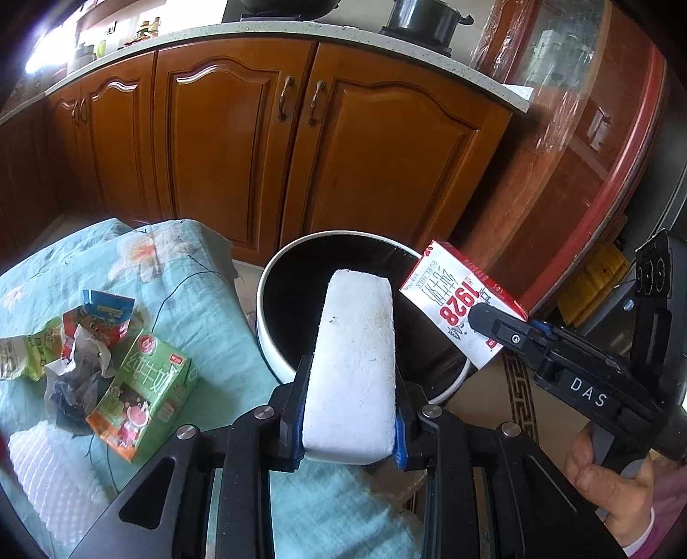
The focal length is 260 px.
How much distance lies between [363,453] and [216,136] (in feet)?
2.235

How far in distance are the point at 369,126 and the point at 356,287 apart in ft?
1.595

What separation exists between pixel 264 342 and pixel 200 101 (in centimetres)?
61.2

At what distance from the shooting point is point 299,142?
509 mm

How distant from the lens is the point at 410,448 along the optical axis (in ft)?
0.230

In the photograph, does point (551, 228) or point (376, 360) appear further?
point (551, 228)

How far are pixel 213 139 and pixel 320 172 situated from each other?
28.5 cm

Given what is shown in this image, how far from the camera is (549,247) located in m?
0.480

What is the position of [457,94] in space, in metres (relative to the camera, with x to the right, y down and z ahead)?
(0.215, -0.389, 0.381)

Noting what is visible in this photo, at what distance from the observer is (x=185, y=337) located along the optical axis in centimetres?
18.3

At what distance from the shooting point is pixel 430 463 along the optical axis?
66 millimetres

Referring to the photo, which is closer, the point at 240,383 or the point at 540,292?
the point at 240,383

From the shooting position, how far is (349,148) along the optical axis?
1.680ft

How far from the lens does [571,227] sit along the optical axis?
16.52 inches

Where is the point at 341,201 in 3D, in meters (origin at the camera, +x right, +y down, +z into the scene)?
(-0.013, -0.219, 0.611)

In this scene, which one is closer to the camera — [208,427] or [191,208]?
[208,427]

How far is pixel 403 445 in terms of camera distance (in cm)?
7.2
